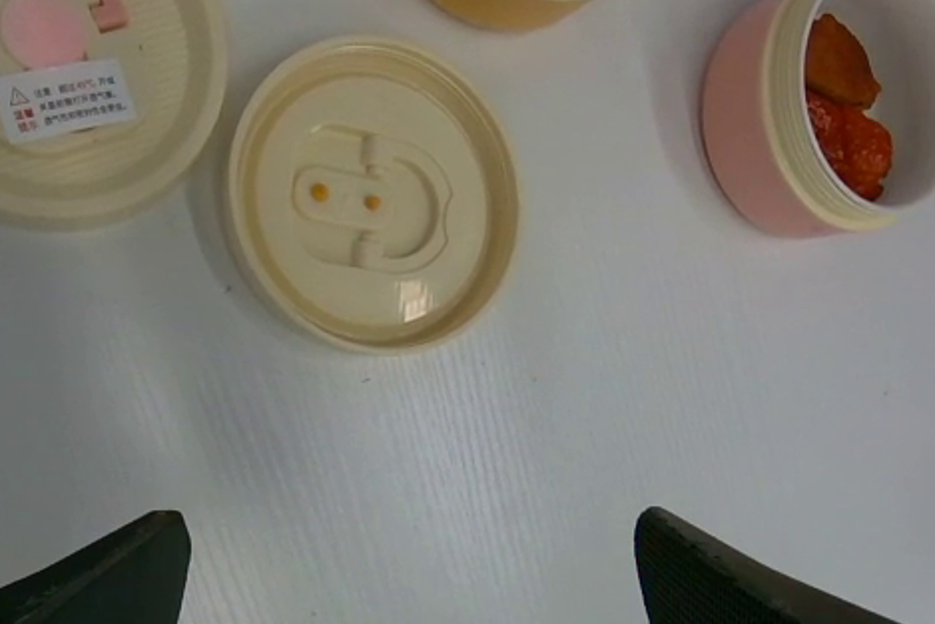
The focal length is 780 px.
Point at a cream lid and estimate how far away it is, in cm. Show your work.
Position in the image: (373, 178)
Edge pixels: (373, 38), (373, 351)
Size in pixels = 351 - 38 = 313 px
Real size: about 11.6 cm
Distance = focal length * real size / size in pixels = 780 * 11.6 / 313 = 28.9 cm
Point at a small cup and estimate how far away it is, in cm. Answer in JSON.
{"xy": [776, 178], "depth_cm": 33.5}
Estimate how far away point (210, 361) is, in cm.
28.1
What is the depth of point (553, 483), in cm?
34.1
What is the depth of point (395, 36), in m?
0.301
